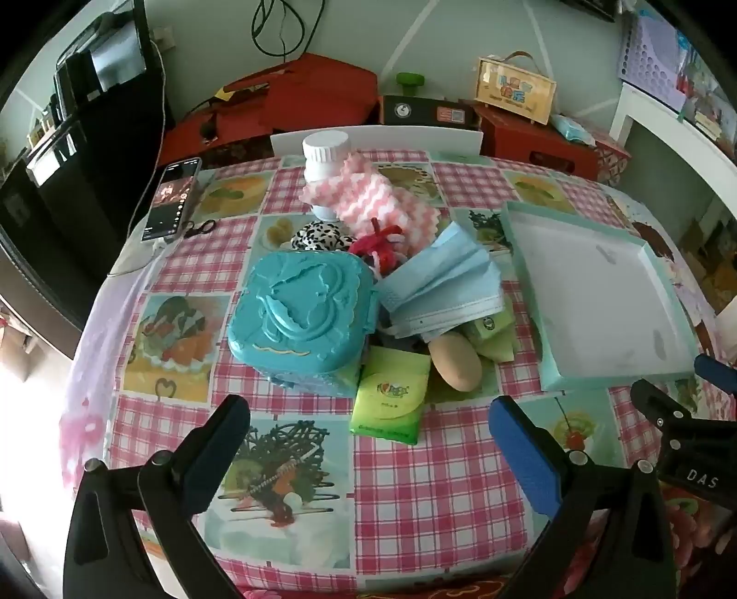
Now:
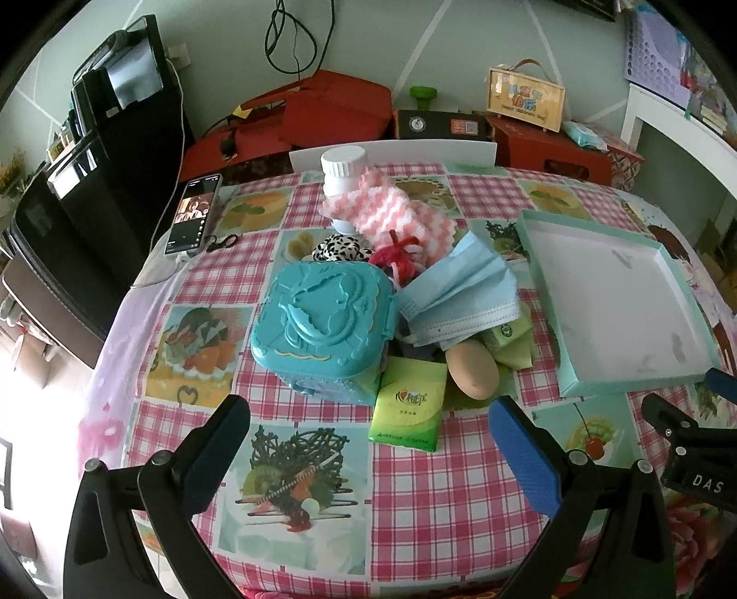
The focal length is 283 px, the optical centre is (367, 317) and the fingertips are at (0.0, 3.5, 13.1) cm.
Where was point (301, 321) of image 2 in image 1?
[279, 314]
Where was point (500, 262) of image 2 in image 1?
[484, 254]
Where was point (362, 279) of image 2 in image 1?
[342, 270]
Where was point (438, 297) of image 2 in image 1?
[420, 288]
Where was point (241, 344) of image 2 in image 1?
[218, 335]
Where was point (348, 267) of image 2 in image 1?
[328, 257]
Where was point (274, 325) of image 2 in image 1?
[252, 318]
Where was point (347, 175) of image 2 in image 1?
[329, 161]
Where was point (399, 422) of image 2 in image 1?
[381, 414]
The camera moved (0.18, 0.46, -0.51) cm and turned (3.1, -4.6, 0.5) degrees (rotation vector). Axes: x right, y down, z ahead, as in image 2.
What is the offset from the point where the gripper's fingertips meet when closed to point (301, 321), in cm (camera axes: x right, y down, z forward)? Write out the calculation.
Match in image 1: (279, 314)
Lens distortion: small
Without the rotation = (279, 314) rotated by (-3.1, 4.6, -0.5) degrees = (303, 330)
Parallax in y = 330 - 321 = 9 px, too small to triangulate
Depth ≈ 15.8 cm
Right of the camera = (x - centre x) × depth / focal length = (301 - 367) × 15.8 / 283 = -3.7 cm
Down from the camera = (y - centre y) × depth / focal length = (321 - 317) × 15.8 / 283 = 0.2 cm
From the fingertips = (right, down, depth) - fingertips = (-3.7, 0.2, 15.8) - (0.0, 3.5, 13.1) = (-3.7, -3.3, 2.7) cm
Between the fingers? no
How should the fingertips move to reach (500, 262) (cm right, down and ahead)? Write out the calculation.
Match in image 1: (484, 254)
Lens distortion: too large to triangulate
Depth ≈ 19.0 cm
Right of the camera ≈ 9.9 cm
Down from the camera ≈ -4.0 cm
From the fingertips = (right, down, depth) - fingertips = (9.9, -4.0, 19.0) - (0.0, 3.5, 13.1) = (9.9, -7.5, 5.9) cm
Between the fingers? no
